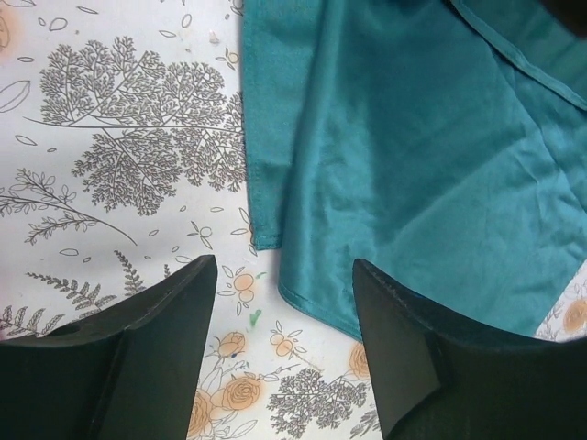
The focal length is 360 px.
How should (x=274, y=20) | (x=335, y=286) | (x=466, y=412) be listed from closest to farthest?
1. (x=466, y=412)
2. (x=274, y=20)
3. (x=335, y=286)

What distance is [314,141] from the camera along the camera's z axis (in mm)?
226

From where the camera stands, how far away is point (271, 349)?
9.84 inches

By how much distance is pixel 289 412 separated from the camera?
0.268 m

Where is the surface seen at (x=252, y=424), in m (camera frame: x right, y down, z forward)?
(-0.024, 0.146, 0.258)

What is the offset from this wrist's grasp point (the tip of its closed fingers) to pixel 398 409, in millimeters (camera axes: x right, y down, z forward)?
(30, 29, -59)

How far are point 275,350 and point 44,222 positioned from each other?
0.533 feet

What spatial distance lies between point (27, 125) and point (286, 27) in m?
0.146

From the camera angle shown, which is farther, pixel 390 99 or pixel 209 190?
pixel 390 99

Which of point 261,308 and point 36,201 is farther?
point 261,308

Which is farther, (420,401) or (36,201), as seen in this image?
(36,201)

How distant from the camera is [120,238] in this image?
7.82 inches

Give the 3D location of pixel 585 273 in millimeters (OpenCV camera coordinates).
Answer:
(312, 52, 370)

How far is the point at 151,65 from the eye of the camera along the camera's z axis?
18.6 centimetres

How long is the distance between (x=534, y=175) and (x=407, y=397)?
0.990ft

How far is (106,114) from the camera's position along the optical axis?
0.601 feet

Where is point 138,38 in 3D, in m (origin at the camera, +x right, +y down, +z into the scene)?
(-0.075, -0.094, 0.181)

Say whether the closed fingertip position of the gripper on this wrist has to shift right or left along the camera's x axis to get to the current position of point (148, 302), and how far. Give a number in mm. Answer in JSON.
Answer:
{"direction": "left", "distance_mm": 36}

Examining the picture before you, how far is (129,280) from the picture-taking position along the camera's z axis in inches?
8.08

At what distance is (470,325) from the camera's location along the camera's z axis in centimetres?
8.0

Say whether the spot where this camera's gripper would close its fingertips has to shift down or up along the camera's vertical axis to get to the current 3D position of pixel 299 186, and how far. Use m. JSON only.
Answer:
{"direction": "up", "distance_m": 0.041}

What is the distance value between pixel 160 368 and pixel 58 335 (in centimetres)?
2.6

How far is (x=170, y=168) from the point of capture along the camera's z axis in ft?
0.656

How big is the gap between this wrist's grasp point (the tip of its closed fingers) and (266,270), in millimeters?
88

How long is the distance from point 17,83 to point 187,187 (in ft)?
0.301

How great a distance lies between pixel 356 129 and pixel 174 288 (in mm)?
172

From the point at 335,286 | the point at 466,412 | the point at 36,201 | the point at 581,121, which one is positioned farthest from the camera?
the point at 581,121
